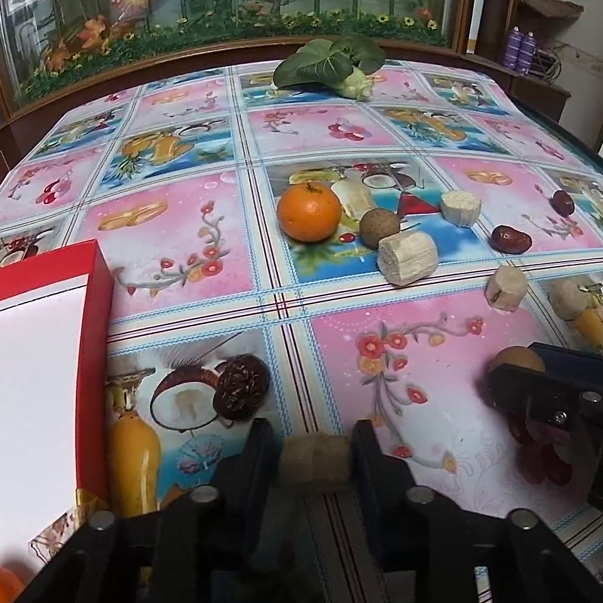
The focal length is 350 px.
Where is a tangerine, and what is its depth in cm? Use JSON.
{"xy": [308, 211], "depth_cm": 17.1}
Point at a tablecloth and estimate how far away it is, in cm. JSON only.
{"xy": [181, 239], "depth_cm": 19.3}
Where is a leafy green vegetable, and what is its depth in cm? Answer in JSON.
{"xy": [333, 65], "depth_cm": 32.2}
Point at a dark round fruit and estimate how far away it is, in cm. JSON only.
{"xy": [240, 386], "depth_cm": 12.2}
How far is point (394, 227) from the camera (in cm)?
17.4
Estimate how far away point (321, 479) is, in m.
0.10
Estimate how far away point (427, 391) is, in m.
0.14
